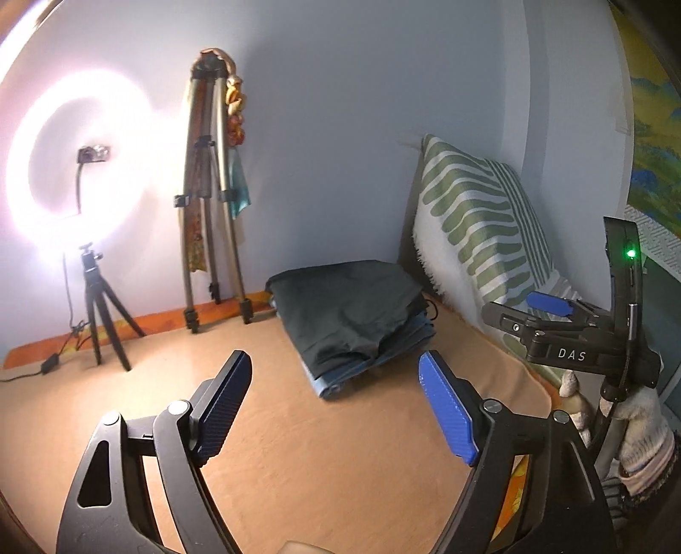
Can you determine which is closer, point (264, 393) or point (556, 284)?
point (264, 393)

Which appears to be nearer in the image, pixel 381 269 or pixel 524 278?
pixel 381 269

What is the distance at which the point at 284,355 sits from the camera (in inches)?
16.90

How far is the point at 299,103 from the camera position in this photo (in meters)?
0.435

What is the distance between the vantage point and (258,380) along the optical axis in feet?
1.223

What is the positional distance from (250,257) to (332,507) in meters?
0.491

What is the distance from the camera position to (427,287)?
681 mm

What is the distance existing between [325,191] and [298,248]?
0.146m

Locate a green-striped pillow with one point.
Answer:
[481, 222]

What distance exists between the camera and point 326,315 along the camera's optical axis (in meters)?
0.424

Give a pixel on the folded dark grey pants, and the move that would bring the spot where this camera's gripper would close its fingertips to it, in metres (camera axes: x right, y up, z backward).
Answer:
[349, 307], offset (0.023, -0.005, -0.309)

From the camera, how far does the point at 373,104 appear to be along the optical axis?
0.511 metres

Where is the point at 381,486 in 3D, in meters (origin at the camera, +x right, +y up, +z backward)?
(0.055, -0.241, -0.241)

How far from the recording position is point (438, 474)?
0.822 ft

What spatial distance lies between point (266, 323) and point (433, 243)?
44.8cm

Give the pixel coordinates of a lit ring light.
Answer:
(64, 171)

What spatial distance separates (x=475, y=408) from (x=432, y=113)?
2.568 ft

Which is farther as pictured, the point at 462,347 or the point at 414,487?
the point at 462,347

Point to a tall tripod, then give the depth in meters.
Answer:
[227, 194], 0.374 meters

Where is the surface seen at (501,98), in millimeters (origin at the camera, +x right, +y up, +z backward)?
(675, 754, -705)

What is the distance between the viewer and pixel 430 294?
2.198 feet
